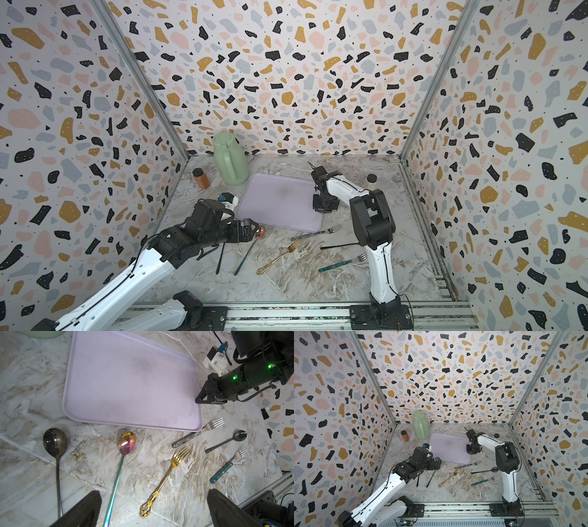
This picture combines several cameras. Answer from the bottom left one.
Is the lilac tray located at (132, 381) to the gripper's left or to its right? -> left
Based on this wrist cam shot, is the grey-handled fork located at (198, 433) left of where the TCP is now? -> no
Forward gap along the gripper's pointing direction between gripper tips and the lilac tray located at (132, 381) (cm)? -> 27
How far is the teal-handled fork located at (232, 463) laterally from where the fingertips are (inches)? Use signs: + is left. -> -11
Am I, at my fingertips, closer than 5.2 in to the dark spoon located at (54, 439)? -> no
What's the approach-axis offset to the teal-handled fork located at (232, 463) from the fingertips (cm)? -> 24
